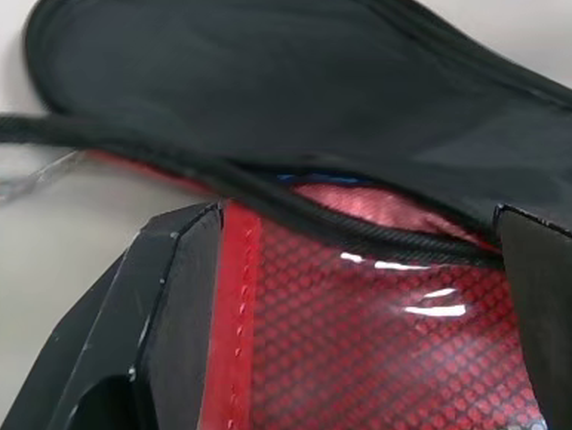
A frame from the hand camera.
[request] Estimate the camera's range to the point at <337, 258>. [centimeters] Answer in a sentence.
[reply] The estimated depth of the point at <337, 258> from the camera is 16.2 cm.
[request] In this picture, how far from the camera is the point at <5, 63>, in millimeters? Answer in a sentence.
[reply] In camera coordinates, the point at <5, 63> has a depth of 269 mm.
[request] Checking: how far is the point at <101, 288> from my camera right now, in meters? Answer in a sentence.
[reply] The distance from the camera to the point at <101, 288> is 0.072 m.
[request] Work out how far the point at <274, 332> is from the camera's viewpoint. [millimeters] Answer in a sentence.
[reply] The point at <274, 332> has a depth from the camera of 146 mm.
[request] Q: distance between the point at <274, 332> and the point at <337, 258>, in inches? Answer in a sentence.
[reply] The straight-line distance between the point at <274, 332> and the point at <337, 258> is 1.1 in.
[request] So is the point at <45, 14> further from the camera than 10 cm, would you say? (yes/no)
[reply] yes
